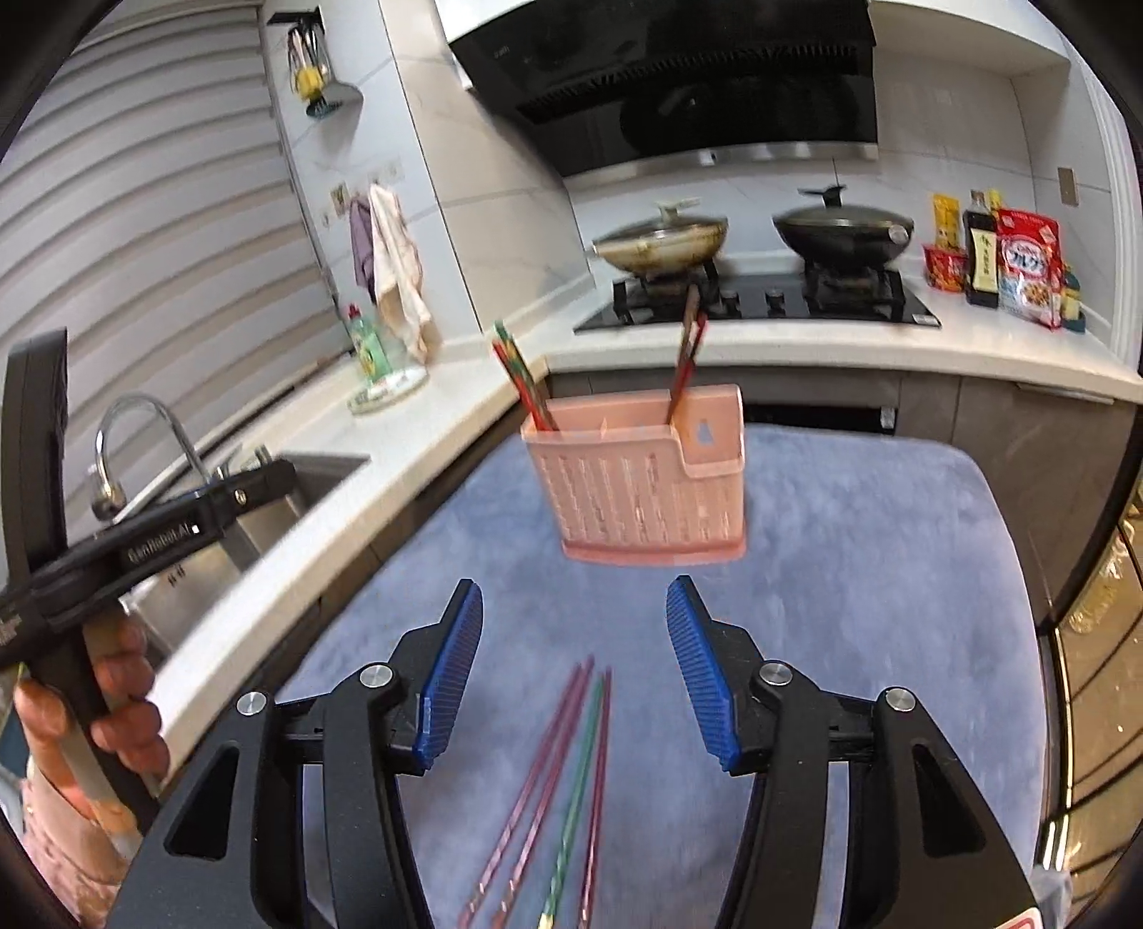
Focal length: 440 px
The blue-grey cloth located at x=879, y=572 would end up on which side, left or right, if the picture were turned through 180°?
left
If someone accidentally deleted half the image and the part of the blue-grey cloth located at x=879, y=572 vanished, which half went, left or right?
right
